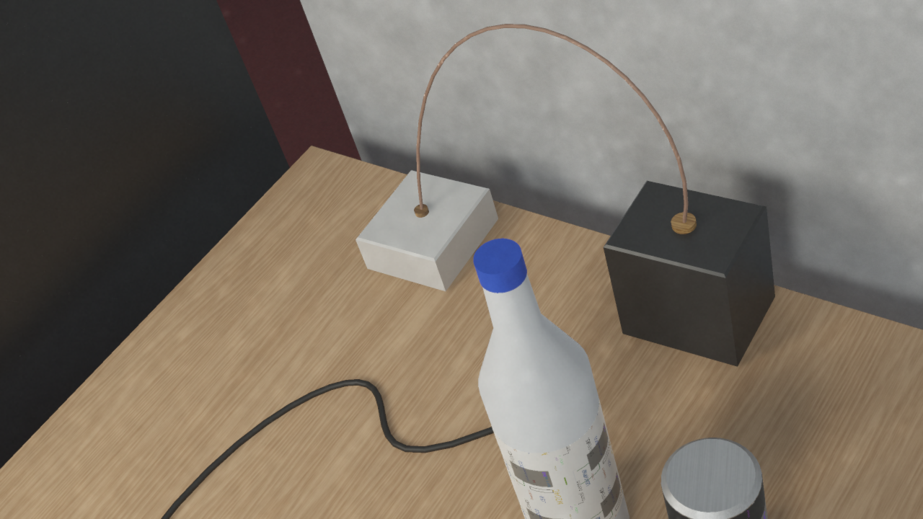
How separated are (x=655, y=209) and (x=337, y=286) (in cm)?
34.0

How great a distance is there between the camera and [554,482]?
89.2cm

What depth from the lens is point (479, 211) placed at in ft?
4.01

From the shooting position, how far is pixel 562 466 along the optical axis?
88.0 centimetres

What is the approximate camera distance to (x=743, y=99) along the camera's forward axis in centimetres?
108.3

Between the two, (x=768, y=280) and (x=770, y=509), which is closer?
(x=770, y=509)

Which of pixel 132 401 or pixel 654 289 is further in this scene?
pixel 132 401

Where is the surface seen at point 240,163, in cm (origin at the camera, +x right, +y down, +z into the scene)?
(-24.2, -10.5, 142.8)

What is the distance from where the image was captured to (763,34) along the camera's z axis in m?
1.02

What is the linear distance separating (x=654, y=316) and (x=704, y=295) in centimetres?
6.6

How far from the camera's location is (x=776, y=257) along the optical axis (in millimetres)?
1201

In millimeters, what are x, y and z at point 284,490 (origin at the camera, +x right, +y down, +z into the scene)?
(-148, 193, 1089)

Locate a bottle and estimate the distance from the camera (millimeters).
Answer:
[543,401], 837 millimeters

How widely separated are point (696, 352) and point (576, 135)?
0.27 m

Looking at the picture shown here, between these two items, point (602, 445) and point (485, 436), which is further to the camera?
point (485, 436)

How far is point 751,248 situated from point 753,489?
0.24 metres

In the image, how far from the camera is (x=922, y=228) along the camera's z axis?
106.8 centimetres

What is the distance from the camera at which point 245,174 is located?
1.44m
